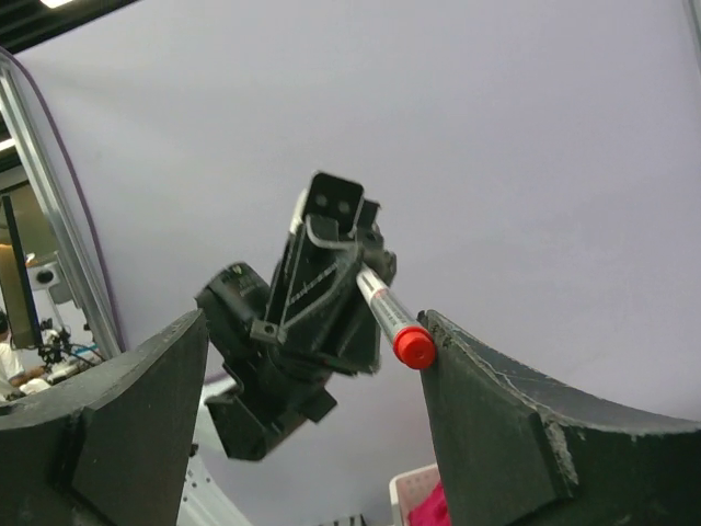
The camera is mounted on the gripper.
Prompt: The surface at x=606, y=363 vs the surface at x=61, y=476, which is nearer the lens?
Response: the surface at x=61, y=476

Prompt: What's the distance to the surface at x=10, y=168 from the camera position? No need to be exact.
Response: 3914 millimeters

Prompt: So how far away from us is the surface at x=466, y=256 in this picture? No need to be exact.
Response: 770 millimeters

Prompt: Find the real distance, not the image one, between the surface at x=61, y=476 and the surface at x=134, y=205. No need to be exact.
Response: 769 millimeters

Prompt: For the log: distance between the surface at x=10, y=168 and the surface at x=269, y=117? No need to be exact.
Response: 4314 millimeters

